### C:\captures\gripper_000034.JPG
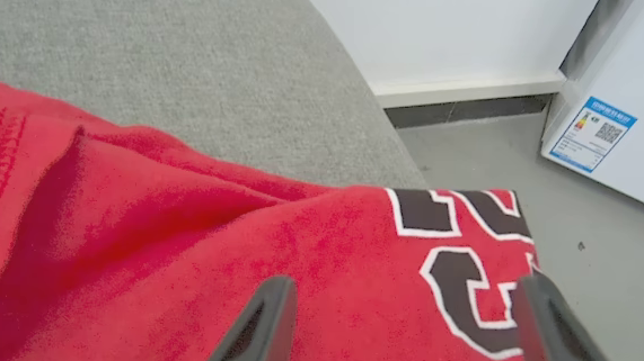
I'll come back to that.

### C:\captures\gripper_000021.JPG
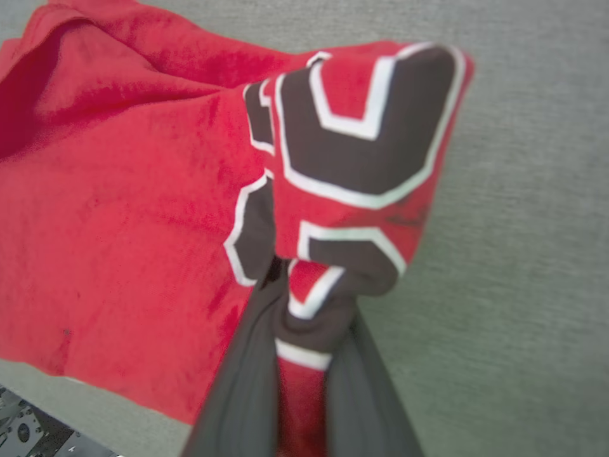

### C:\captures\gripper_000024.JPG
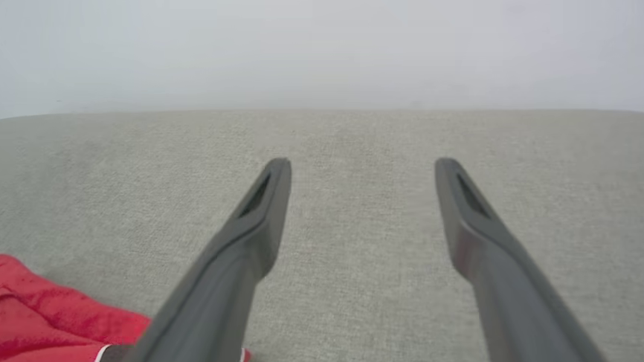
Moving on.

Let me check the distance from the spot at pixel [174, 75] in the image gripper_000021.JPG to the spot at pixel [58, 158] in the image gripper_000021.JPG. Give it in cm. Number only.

7.7

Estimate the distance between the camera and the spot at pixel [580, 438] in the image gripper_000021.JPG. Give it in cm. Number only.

10.4

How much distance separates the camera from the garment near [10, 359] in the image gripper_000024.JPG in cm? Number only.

22.5

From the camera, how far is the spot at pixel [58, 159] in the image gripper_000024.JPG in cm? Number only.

45.7

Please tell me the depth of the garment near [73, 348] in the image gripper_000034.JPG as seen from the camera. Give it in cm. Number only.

13.2

